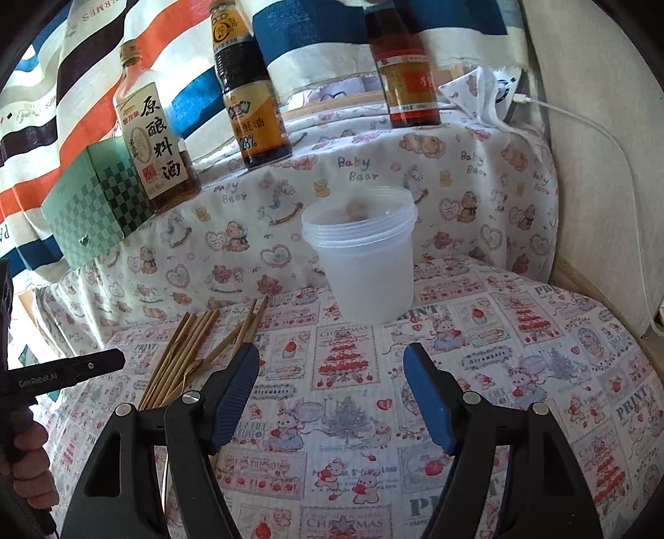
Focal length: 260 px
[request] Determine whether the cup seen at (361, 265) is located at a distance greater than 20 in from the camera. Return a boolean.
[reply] False
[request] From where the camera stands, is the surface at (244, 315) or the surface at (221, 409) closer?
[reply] surface at (221, 409)
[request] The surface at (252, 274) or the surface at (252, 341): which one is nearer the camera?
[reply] surface at (252, 341)
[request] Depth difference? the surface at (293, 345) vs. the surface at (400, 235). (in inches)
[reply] 2.5
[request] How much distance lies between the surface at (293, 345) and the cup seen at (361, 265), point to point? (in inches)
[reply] 4.1
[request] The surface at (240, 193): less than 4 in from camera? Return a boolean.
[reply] False
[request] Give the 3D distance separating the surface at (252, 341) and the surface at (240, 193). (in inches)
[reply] 6.0
